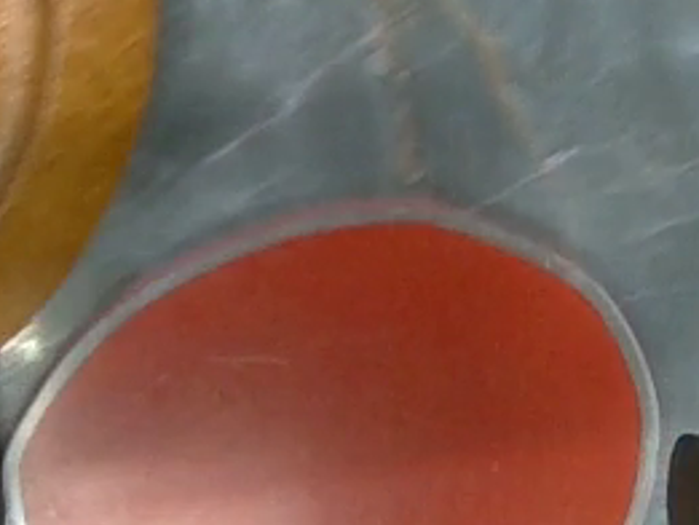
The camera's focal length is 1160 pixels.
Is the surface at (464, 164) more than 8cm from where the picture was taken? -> Yes
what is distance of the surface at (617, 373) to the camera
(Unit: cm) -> 15.7cm
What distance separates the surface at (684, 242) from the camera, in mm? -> 152mm
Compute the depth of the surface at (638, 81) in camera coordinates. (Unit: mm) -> 143mm
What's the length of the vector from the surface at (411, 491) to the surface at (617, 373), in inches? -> 1.3in
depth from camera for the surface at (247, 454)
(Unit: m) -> 0.153m
